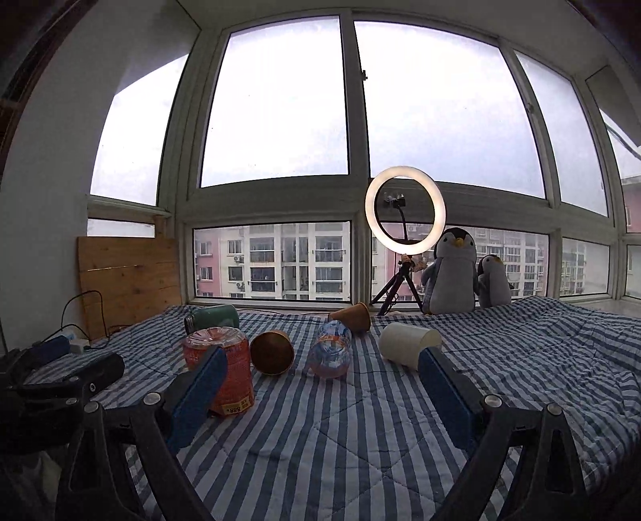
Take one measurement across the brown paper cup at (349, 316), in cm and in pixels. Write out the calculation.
Actual size ~ 6.5 cm
Opposite edges: (346, 307), (355, 333)
Size in pixels = sqrt((355 - 346)**2 + (333 - 307)**2) = 28 px
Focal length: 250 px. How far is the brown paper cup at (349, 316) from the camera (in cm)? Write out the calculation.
Distance from the camera = focal length * actual size / size in pixels = 250 * 6.5 / 28 = 58.0 cm
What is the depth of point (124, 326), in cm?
56.4
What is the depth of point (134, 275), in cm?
62.9
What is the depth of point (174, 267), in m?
0.85
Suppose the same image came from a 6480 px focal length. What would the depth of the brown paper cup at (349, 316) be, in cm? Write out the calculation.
Distance from the camera = focal length * actual size / size in pixels = 6480 * 6.5 / 28 = 1504.3 cm
